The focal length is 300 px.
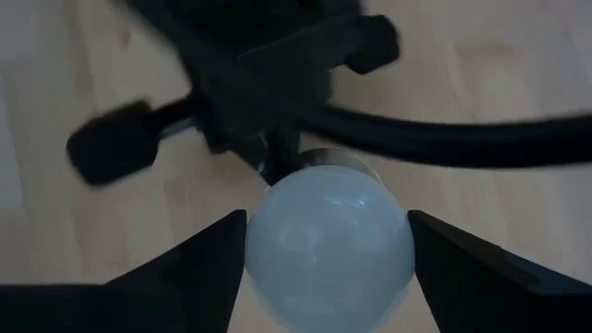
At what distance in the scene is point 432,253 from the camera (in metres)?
0.088

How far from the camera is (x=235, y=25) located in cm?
10.3

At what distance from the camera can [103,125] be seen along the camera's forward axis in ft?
0.465

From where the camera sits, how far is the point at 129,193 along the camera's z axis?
0.252 meters

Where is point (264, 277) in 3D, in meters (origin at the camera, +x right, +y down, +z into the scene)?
(-0.011, 0.035, 0.097)

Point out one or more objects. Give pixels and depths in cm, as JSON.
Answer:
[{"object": "lightbulb", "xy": [328, 239], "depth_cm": 9.3}]

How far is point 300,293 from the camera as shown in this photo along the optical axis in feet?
0.312

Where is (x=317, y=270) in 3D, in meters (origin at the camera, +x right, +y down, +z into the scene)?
(0.006, 0.032, 0.094)

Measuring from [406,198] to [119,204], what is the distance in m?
0.235

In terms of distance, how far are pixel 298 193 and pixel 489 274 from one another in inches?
2.20

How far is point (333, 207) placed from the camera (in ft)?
0.311

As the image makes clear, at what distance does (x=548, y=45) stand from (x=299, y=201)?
0.253 meters

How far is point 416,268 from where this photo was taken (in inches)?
3.83

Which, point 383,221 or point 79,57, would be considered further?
point 79,57

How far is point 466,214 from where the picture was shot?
0.228 meters

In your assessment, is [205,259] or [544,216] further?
[544,216]

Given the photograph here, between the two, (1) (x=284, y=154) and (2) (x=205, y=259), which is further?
(1) (x=284, y=154)

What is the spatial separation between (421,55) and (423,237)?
0.624 feet
